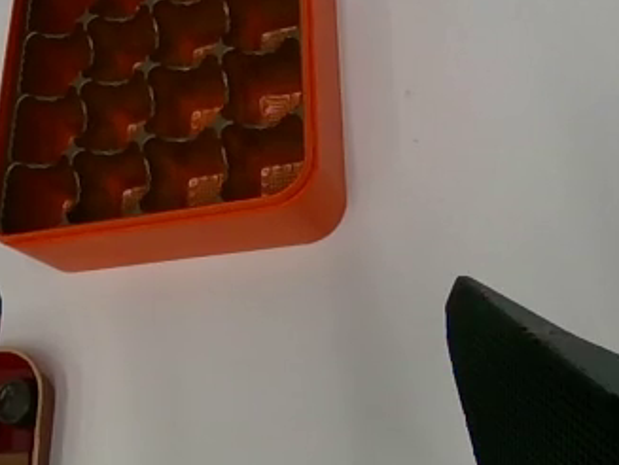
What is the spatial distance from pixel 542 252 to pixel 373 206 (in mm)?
81

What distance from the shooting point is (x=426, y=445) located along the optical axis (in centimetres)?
33.0

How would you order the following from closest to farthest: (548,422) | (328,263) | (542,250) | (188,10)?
(548,422) < (542,250) < (328,263) < (188,10)

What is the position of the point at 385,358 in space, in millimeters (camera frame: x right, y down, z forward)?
(34, 58, 348)

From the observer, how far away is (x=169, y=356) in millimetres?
380

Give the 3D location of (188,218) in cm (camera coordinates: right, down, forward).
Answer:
(-5.7, -0.7, 34.4)

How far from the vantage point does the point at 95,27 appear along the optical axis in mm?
411

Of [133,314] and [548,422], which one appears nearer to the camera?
[548,422]

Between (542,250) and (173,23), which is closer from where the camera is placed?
(542,250)

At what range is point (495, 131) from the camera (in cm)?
36.8

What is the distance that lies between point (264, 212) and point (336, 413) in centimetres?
9.8

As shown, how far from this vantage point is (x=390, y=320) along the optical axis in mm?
353

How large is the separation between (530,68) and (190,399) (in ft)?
0.770

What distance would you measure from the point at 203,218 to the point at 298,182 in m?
0.050

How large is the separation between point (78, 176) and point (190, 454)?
154 millimetres

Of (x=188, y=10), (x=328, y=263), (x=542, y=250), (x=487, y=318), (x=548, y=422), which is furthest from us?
(x=188, y=10)

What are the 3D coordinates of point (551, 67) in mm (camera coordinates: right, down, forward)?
(117, -81, 370)

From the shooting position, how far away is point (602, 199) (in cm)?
34.3

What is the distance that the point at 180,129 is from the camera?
0.405 meters

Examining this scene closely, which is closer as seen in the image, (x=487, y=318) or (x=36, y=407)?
(x=487, y=318)

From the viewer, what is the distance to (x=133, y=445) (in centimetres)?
37.0

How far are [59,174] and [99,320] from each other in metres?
0.083

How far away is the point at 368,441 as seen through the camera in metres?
0.338
